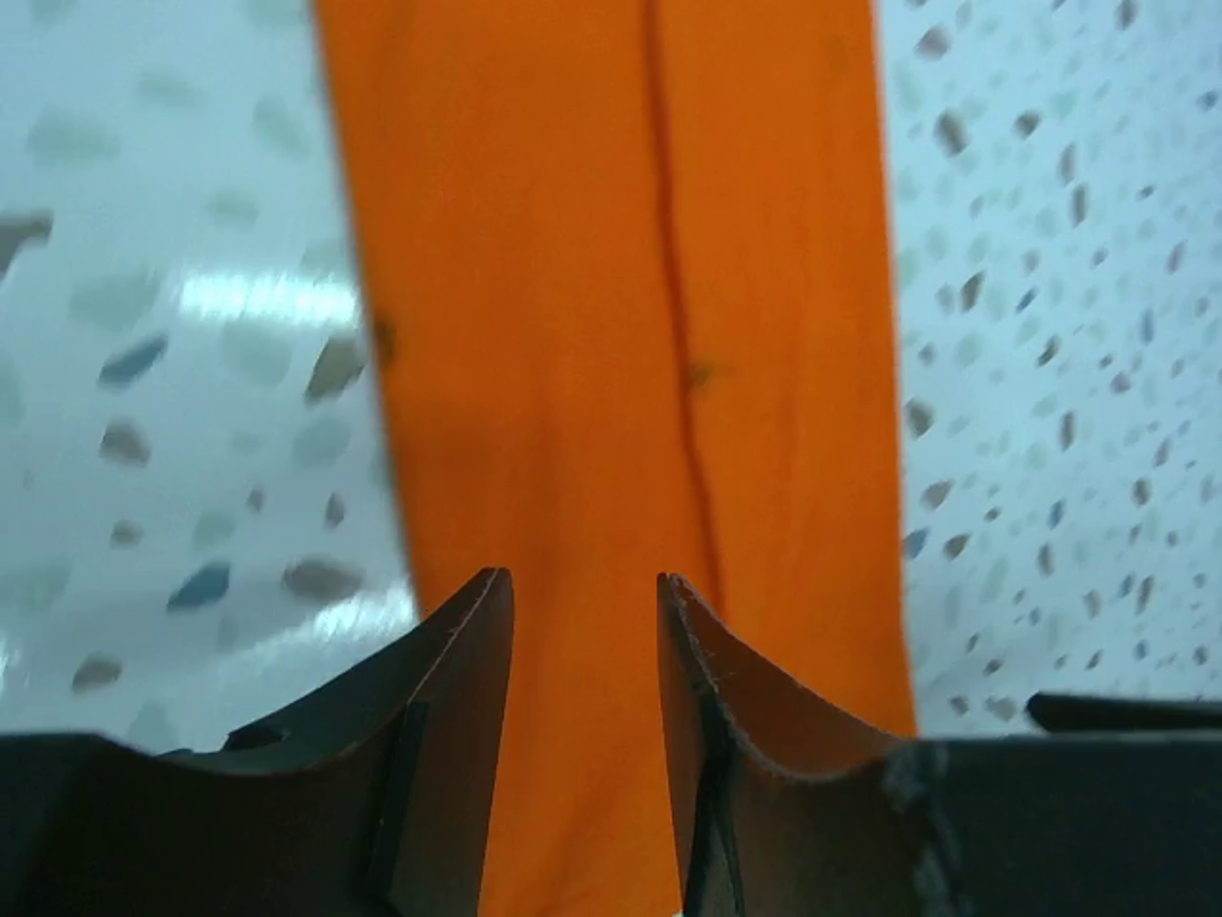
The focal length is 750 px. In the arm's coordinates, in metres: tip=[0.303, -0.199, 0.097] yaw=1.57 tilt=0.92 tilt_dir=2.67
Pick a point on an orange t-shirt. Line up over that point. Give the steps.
Orange t-shirt: at (621, 205)
Where the gripper would land: (449, 535)
Offset right in the picture ≈ 0.056 m
Offset up in the picture ≈ 0.103 m
Picture right, in the arm's axes = (cos(yaw), sin(yaw)) = (cos(1.57), sin(1.57)) = (0.001, 1.000)
Picture up, in the arm's axes = (-sin(yaw), cos(yaw)) = (-1.000, 0.001)
Move = offset right · picture right + offset up · picture up = 0.056 · (0.001, 1.000) + 0.103 · (-1.000, 0.001) = (-0.103, 0.056) m
New position = tip + move = (0.303, -0.199) + (-0.103, 0.056) = (0.200, -0.143) m
Length of the move = √((-0.103)² + 0.056²) = 0.117 m
Lined up before moving (within 0.02 m)? 0.117 ≥ 0.02, so no
